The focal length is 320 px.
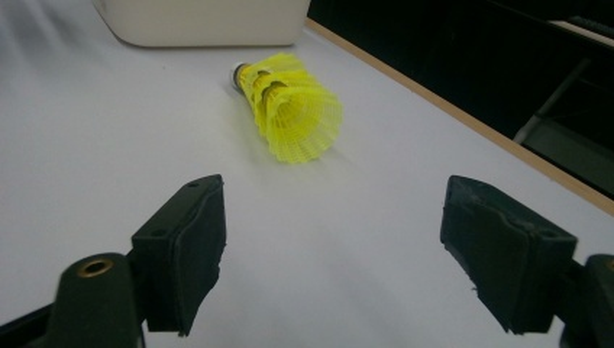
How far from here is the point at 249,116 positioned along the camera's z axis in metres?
0.292

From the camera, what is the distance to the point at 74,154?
20.6 centimetres

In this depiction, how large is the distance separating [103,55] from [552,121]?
1680mm

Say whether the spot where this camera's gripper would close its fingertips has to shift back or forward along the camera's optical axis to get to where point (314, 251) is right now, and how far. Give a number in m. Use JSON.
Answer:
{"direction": "forward", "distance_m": 0.084}

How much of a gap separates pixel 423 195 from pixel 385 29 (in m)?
1.404

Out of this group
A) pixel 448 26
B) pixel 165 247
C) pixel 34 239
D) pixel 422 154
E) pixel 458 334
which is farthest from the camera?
pixel 448 26

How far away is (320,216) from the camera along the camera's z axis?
0.722 feet

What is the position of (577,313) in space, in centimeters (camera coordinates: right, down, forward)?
(5.4, 2.8, 6.3)

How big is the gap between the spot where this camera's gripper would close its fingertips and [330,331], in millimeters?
89

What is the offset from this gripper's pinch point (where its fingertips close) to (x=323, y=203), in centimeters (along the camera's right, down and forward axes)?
(0.4, 1.5, 11.8)

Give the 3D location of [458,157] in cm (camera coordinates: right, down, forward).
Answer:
(16.2, -1.7, 33.4)

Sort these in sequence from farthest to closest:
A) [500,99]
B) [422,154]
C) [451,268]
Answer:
[500,99], [422,154], [451,268]

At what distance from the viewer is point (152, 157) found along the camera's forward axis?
0.222m

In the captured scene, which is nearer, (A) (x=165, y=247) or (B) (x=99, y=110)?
(A) (x=165, y=247)

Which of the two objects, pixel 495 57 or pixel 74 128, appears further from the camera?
pixel 495 57

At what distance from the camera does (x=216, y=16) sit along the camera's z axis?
35.4 centimetres

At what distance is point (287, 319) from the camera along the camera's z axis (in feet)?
0.526

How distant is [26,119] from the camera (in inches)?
8.60

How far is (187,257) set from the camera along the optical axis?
0.070 meters

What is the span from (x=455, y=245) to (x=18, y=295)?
0.591 feet

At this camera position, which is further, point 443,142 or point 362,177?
point 443,142

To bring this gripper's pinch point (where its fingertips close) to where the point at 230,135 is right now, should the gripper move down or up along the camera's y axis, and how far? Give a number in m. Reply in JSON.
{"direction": "up", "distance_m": 0.038}

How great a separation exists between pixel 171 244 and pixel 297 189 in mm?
172

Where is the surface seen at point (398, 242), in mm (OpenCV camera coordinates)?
(65, 48, 220)

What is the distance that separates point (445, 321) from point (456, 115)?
0.364 meters

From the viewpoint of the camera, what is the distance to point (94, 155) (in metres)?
0.209

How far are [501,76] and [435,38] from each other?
14.16 inches
